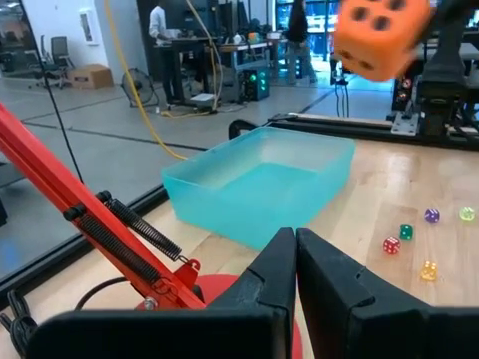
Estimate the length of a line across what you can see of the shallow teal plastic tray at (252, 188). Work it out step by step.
Physical size ≈ 26.9 cm
Opposite edges: (185, 221), (354, 146)
Apparent size = √((354 - 185)² + (221 - 146)²) = 185 px
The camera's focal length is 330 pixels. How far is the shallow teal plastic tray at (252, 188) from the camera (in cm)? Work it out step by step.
Distance from the camera = focal length · physical size / apparent size = 330 · 26.9 / 185 = 48.0 cm
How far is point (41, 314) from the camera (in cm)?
29.7
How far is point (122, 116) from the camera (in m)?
4.24
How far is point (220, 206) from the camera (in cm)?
37.4
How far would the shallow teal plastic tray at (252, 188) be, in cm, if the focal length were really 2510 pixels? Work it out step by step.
Distance from the camera = focal length · physical size / apparent size = 2510 · 26.9 / 185 = 365.0 cm
